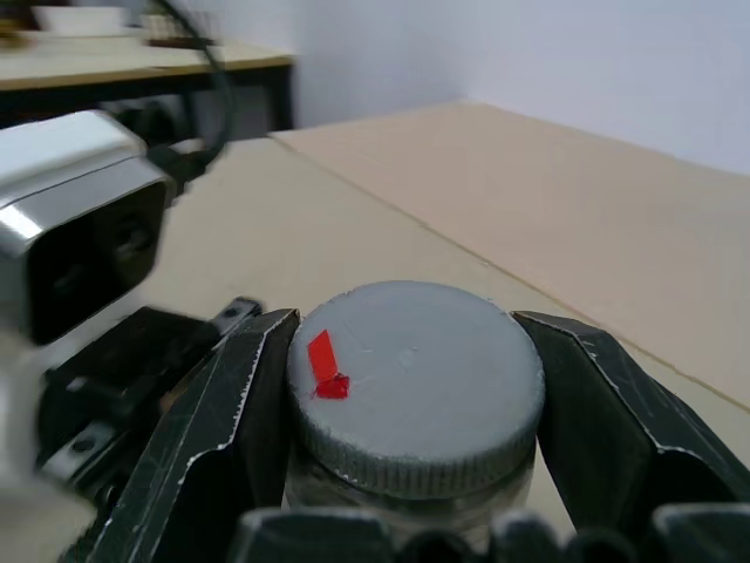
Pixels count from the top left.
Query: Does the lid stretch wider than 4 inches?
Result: no
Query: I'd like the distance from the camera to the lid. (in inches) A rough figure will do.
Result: around 3 inches
